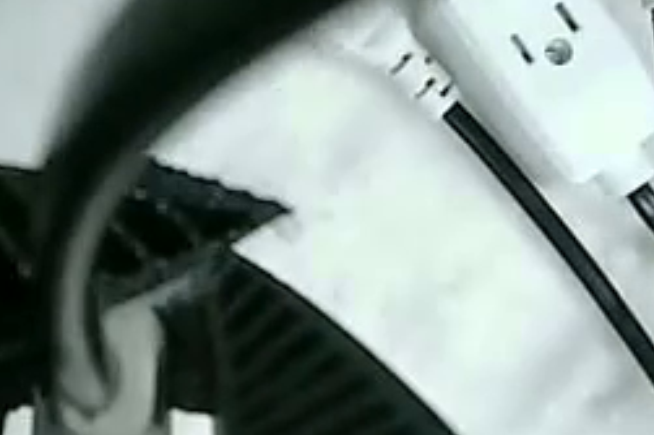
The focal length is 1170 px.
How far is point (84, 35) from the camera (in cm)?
25.5
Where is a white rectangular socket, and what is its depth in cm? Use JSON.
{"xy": [525, 35], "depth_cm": 23.9}
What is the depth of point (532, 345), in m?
0.248
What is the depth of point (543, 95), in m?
0.236
